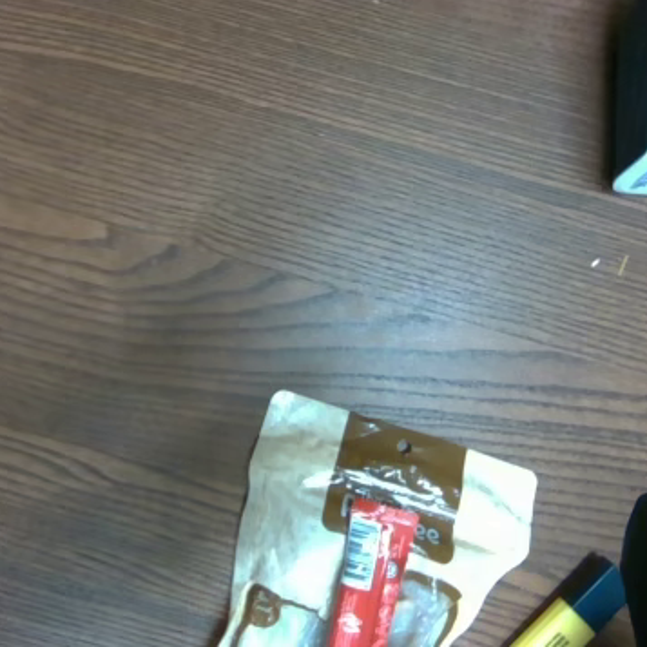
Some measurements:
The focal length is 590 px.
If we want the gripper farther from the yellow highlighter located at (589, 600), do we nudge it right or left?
left
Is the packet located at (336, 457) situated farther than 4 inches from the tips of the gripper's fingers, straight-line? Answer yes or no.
yes
